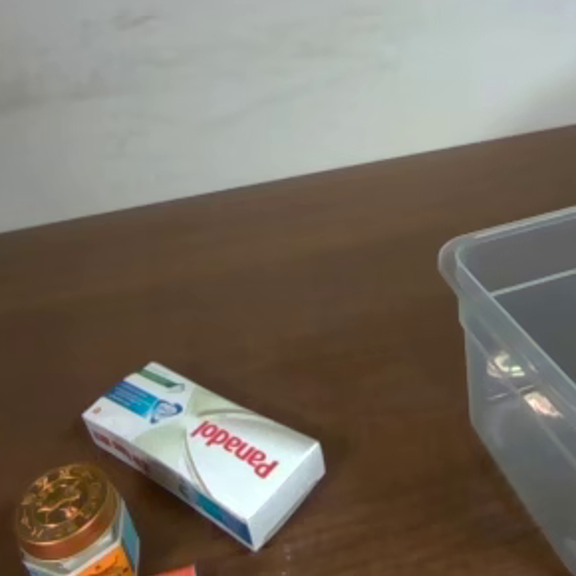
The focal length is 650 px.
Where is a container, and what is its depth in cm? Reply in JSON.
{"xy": [76, 531], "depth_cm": 23.9}
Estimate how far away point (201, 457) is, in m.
0.295
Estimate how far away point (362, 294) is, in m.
0.439
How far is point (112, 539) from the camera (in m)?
0.250
